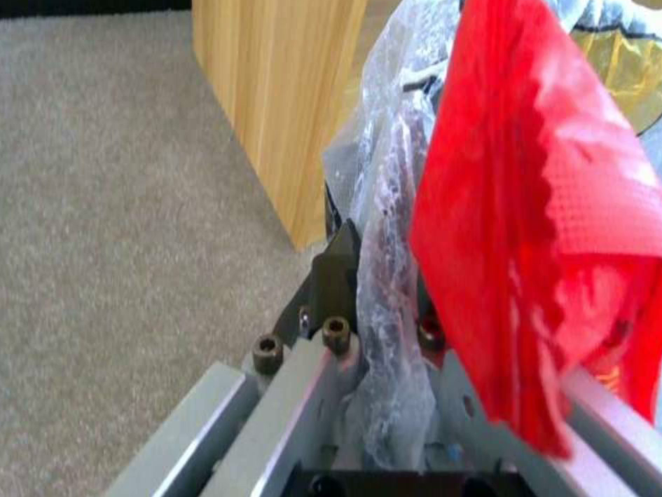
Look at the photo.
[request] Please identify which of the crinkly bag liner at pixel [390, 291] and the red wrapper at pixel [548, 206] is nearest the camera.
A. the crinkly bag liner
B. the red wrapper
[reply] B.
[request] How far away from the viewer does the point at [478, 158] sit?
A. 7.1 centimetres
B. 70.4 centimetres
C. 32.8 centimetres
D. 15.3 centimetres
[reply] A.
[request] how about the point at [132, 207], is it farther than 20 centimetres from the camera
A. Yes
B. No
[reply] A.
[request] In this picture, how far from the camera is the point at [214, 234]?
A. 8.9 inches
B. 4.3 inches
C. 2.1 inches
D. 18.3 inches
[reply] D.
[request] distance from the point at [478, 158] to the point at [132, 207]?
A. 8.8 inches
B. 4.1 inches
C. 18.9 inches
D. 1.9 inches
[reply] C.
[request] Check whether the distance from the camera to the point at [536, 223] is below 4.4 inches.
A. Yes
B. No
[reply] A.
